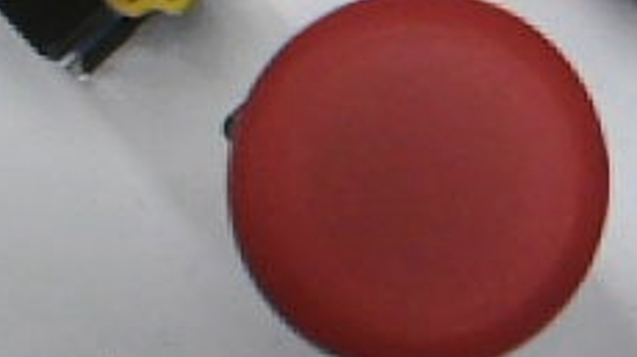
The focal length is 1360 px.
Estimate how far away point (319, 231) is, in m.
0.13
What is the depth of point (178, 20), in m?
0.21
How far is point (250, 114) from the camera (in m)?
0.14
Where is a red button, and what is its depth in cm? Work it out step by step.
Pixel: (416, 170)
Opposite edges: (231, 182), (607, 182)
Size in pixels = 607 - 231 = 376 px
Real size ≈ 3.8 cm
Distance from the camera = focal length * real size / size in pixels = 1360 * 3.8 / 376 = 13.7 cm
